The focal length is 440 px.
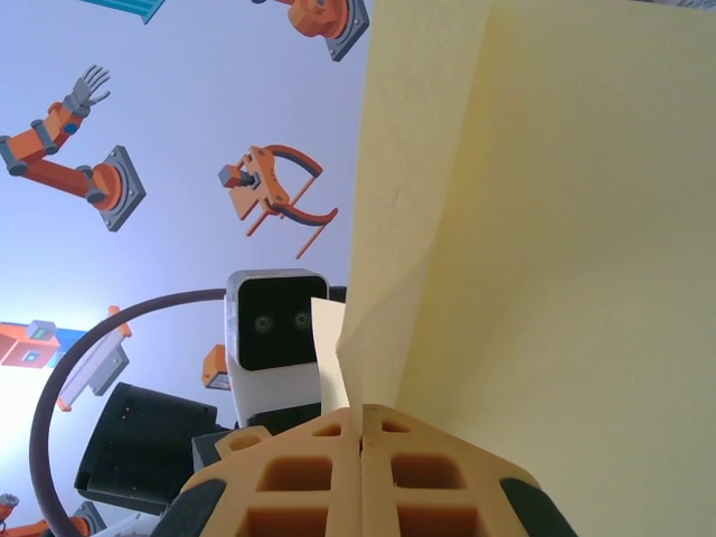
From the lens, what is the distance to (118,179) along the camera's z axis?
24.76 inches

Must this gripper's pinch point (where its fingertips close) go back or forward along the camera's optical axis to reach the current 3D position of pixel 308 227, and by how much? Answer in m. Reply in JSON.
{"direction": "forward", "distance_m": 0.602}

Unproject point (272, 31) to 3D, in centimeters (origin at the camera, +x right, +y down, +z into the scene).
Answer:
(-12.6, -34.2, 63.5)

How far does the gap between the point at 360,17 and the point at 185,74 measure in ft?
0.89

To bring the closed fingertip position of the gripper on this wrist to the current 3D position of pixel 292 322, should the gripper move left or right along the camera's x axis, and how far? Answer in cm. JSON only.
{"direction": "left", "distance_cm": 3.0}

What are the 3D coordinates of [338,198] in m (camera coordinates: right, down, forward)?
(-0.033, -0.109, 0.696)

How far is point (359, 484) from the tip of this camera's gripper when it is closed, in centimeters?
3.1

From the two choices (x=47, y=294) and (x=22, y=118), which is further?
(x=47, y=294)

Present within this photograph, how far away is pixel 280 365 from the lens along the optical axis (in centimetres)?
19.4

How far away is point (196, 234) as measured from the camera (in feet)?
2.18

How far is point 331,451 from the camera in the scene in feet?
0.24

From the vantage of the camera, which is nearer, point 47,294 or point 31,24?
point 31,24

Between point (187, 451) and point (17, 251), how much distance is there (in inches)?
22.25

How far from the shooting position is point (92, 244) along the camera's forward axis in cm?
63.8

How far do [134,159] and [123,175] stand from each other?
28 millimetres

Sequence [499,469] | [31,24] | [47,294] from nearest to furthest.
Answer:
1. [499,469]
2. [31,24]
3. [47,294]

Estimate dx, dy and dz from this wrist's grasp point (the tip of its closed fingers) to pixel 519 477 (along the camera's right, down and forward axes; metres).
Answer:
(0.023, -0.004, -0.030)

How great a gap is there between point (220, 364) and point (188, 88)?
0.42 metres

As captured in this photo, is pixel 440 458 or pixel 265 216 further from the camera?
pixel 265 216

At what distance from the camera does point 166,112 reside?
626mm

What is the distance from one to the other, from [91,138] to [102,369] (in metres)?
0.35

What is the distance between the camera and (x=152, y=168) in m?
0.64

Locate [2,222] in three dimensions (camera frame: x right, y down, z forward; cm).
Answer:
(-49.6, -6.4, 60.8)

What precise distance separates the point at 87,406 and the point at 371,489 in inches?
31.49

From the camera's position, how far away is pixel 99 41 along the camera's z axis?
59.3cm

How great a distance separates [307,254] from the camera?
27.63 inches

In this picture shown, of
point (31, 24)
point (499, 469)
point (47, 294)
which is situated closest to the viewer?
point (499, 469)
